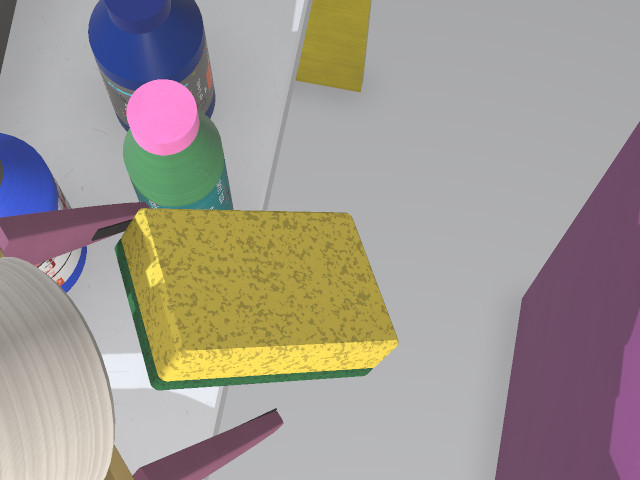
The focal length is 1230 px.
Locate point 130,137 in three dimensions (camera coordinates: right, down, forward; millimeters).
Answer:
(-85, -46, 548)

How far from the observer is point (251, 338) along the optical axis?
439 millimetres

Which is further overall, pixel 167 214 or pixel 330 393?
pixel 330 393

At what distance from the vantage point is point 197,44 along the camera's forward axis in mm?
598

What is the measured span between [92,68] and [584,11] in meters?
0.987

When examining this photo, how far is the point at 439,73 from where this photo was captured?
1.513 metres

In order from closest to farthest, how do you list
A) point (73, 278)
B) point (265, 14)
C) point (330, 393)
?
1. point (73, 278)
2. point (265, 14)
3. point (330, 393)

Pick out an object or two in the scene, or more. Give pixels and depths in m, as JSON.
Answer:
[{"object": "bottle", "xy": [174, 150], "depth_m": 0.528}]

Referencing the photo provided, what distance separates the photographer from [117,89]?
24.15 inches

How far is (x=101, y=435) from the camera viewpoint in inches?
14.74

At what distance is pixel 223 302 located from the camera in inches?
17.40

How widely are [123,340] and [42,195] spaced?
11.0 centimetres

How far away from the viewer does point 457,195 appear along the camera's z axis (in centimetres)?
146.6

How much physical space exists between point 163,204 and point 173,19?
89mm

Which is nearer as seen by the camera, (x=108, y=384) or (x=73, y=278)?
(x=108, y=384)

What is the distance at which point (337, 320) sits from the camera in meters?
0.464

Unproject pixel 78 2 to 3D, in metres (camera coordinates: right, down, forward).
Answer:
(-0.138, -0.135, 0.700)

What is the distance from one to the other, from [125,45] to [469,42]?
0.997m
